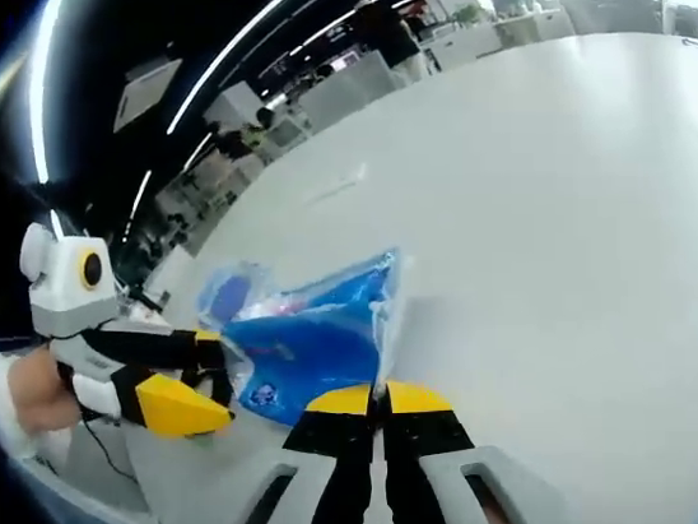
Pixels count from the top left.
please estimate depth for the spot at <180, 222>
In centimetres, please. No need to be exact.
It's 447 centimetres away.
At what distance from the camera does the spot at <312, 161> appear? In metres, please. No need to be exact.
Roughly 0.66 metres.
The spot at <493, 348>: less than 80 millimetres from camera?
nope
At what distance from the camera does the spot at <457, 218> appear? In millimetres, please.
205 millimetres or so.
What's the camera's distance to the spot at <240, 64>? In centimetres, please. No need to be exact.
The spot at <240, 64> sits about 344 centimetres away.
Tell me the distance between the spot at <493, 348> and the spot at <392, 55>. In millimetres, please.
Close to 2700 millimetres.
